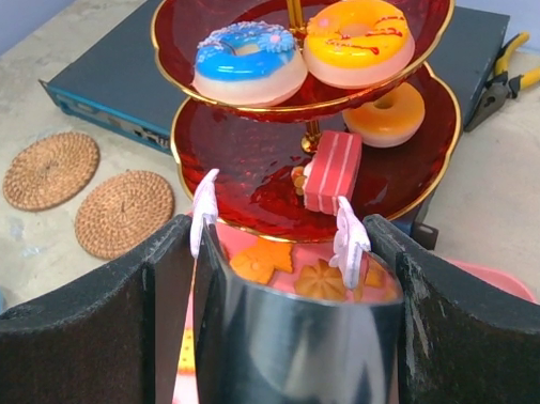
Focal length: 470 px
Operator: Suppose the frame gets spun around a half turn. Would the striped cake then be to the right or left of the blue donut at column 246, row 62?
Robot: Left.
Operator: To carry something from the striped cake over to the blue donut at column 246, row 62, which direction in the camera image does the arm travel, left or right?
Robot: Left.
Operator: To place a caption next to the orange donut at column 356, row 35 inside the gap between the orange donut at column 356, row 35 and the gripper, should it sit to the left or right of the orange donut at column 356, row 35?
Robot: Left.
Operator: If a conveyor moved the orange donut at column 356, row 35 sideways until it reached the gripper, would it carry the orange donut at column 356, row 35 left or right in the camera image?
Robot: Left.
